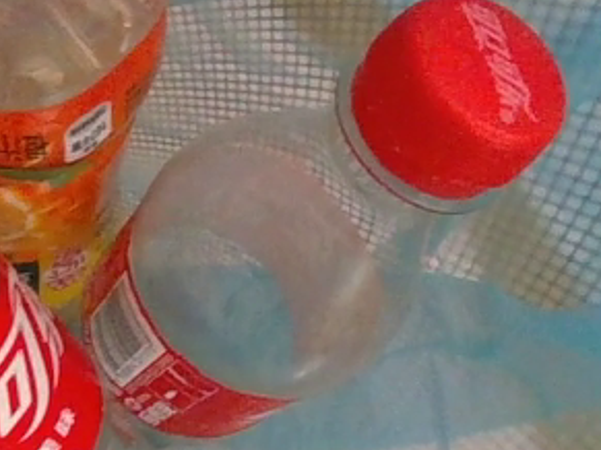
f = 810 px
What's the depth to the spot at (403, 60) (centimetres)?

12 centimetres.

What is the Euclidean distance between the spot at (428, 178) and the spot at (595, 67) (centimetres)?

3 centimetres.

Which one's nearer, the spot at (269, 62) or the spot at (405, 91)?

The spot at (405, 91).

